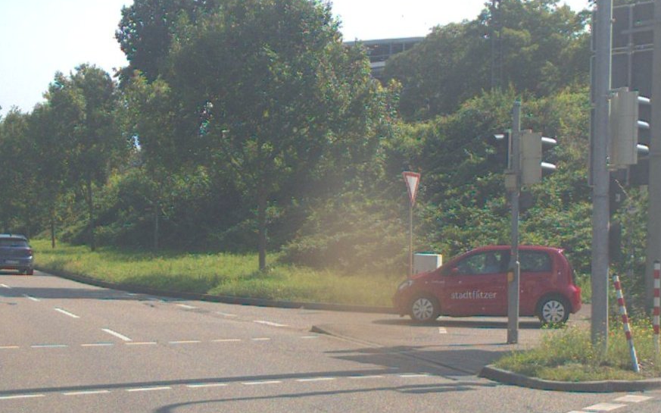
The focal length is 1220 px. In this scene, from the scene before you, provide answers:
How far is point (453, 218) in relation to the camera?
35297mm

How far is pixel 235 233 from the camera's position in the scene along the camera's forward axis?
47.6m

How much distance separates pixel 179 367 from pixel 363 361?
2461mm

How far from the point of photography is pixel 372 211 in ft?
128

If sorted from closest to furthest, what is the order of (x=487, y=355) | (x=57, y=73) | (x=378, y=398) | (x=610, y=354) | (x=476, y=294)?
1. (x=378, y=398)
2. (x=610, y=354)
3. (x=487, y=355)
4. (x=476, y=294)
5. (x=57, y=73)

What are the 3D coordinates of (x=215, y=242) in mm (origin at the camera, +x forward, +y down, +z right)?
(50203, 1429, -4734)

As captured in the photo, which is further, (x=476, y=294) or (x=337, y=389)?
(x=476, y=294)

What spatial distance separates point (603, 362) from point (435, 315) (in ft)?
31.4

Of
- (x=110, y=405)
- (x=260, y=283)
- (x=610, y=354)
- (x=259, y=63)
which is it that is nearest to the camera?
(x=110, y=405)

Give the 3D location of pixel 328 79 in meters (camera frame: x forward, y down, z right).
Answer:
(33.99, -3.34, -0.06)

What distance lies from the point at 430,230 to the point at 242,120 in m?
6.06

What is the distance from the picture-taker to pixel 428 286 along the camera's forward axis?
77.8ft

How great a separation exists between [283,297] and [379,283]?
2.31m

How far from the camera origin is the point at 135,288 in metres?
34.7

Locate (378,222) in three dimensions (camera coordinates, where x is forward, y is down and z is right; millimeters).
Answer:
(36874, 451, 1410)

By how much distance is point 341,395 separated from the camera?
12252 mm

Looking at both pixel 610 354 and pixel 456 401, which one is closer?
pixel 456 401

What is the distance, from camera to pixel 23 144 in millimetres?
64457

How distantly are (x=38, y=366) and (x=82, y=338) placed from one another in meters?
3.74

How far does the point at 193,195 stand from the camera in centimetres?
5687

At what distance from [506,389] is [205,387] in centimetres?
316

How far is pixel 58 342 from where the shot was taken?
17.2m

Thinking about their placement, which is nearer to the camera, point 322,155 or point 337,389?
point 337,389
